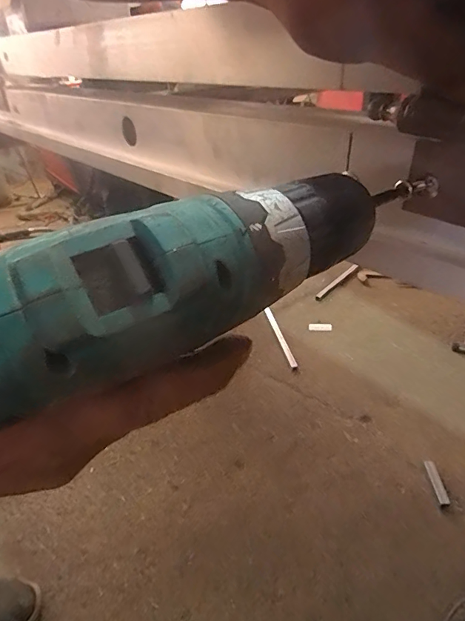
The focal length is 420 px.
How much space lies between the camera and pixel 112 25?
0.401 m

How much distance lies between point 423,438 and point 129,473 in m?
0.770

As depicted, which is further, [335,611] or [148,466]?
[148,466]

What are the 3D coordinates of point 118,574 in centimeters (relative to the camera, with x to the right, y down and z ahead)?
(-23.5, 54.6, 87.3)

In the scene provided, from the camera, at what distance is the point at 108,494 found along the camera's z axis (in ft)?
3.397

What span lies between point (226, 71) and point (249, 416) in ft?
3.370

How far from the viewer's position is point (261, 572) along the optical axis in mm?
857

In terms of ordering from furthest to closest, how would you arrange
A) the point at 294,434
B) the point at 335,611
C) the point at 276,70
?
the point at 294,434
the point at 335,611
the point at 276,70

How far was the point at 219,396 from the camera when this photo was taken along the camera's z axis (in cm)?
126.6

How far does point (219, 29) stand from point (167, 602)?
935 millimetres

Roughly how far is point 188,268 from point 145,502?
3.339ft

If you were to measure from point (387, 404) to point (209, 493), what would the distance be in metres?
0.570

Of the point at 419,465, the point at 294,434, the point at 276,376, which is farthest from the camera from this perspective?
the point at 276,376

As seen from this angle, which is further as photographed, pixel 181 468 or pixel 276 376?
pixel 276 376

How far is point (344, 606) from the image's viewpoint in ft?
2.597

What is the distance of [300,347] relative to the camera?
1475 mm

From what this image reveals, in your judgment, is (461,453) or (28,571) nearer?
(28,571)

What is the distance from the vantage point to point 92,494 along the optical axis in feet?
3.394

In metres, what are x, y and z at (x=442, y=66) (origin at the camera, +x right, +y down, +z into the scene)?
(0.095, -0.111, 0.191)

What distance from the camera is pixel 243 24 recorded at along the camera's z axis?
27.8 centimetres

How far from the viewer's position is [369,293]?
1765 millimetres

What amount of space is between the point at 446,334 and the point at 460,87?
1443mm

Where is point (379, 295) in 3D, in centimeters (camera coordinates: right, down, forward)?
(60.9, -6.3, 174.9)
